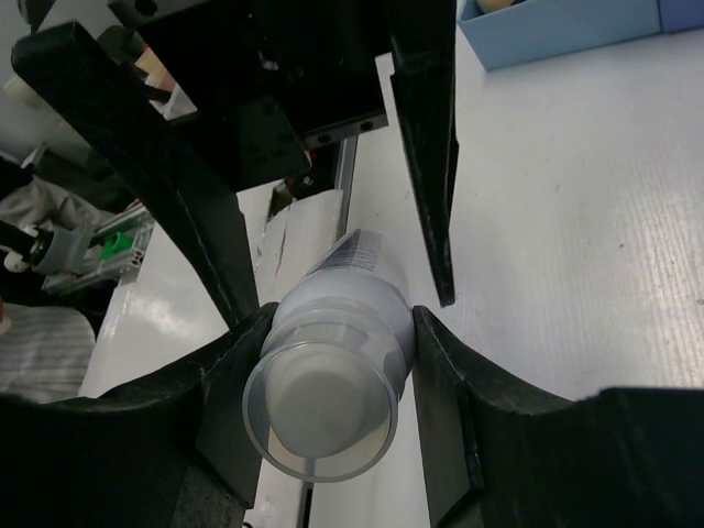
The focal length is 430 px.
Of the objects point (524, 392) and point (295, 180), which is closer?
point (524, 392)

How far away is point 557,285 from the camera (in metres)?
0.342

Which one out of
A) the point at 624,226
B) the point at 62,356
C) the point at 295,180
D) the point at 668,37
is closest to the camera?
the point at 624,226

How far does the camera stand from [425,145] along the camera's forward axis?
0.456 ft

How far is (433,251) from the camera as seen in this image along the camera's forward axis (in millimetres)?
152

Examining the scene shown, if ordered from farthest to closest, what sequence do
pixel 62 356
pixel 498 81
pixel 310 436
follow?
pixel 62 356 → pixel 498 81 → pixel 310 436

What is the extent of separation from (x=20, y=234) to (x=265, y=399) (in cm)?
107.1

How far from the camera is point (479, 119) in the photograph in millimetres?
461

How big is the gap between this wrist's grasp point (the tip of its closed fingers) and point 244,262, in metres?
0.055

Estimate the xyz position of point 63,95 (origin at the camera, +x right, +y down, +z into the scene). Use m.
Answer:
(-0.086, -0.048, 0.124)

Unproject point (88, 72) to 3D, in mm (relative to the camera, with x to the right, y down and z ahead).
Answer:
(-77, -53, 120)

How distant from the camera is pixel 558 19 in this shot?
390mm

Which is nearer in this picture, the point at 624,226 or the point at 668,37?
the point at 624,226

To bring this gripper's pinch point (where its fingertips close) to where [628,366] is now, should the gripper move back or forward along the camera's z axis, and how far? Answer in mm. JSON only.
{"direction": "forward", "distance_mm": 142}

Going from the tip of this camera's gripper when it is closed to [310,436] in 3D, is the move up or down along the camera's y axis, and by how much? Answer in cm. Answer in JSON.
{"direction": "down", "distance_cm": 1.7}

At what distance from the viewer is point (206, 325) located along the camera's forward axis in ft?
1.994

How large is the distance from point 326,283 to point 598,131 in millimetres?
358

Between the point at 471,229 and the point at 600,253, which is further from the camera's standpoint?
the point at 471,229

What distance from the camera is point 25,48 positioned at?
11.5 cm

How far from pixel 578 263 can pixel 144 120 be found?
31.9 centimetres

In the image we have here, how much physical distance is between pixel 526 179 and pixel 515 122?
7.2 cm

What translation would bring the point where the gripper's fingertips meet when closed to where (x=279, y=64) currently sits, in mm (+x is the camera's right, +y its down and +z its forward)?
(-23, -88, 1)

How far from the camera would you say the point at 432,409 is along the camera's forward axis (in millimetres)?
95

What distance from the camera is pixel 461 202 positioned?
43.2 centimetres

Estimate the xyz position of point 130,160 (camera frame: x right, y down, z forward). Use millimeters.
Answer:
(-75, -32, 138)

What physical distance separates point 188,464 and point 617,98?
43.1cm

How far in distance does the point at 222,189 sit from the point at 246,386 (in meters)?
0.101
